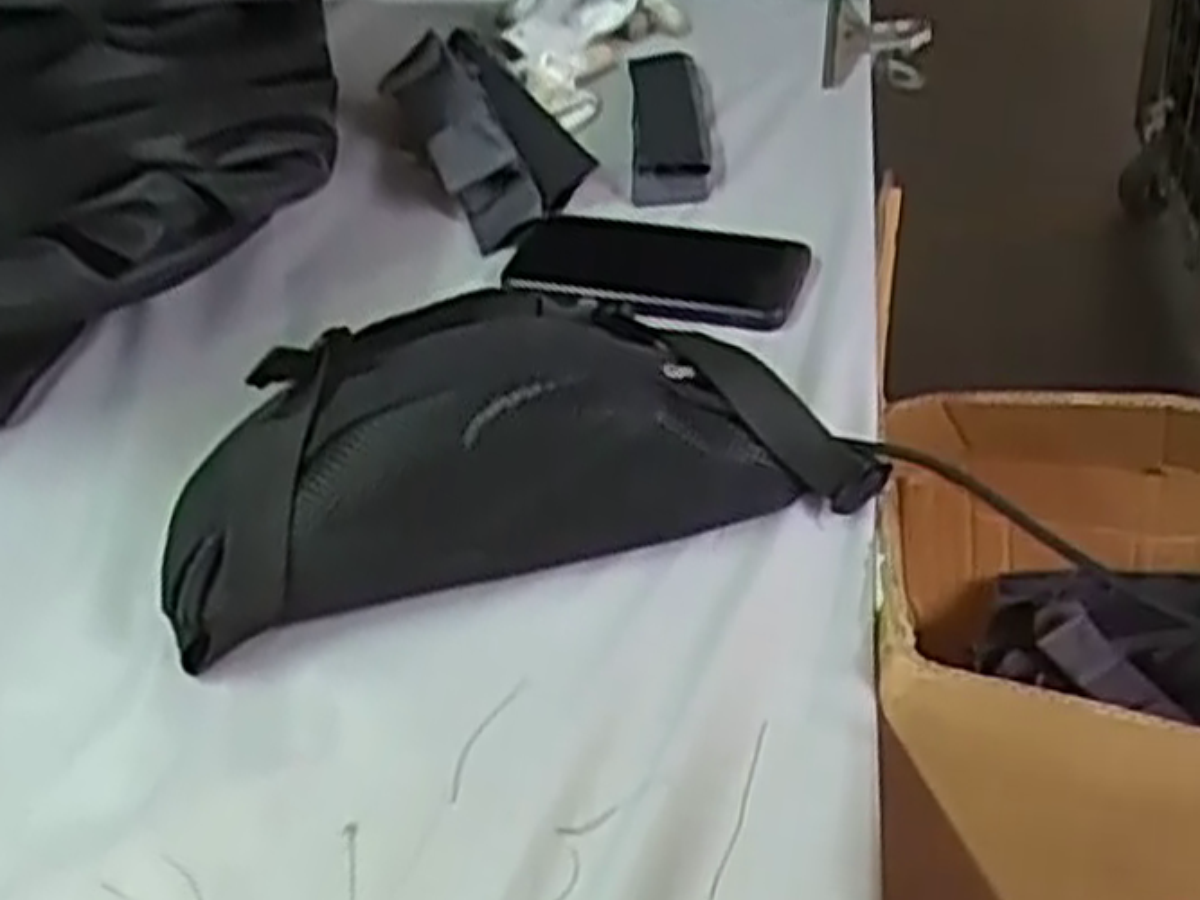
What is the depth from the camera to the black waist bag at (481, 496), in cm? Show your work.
Edges: (174, 640), (890, 469)
Physical span across the view: about 33.2 cm
Apparent span = sqrt((890 - 174)^2 + (640 - 469)^2) = 736 px
Focal length: about 1360 px
Distance = focal length * physical span / apparent span = 1360 * 33.2 / 736 = 61.3 cm
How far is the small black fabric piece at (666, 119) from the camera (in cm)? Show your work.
Edges: (670, 51), (674, 205)
Physical span across the view: about 9.3 cm
Apparent span = sqrt((674 - 670)^2 + (205 - 51)^2) = 154 px
Distance = focal length * physical span / apparent span = 1360 * 9.3 / 154 = 82.1 cm
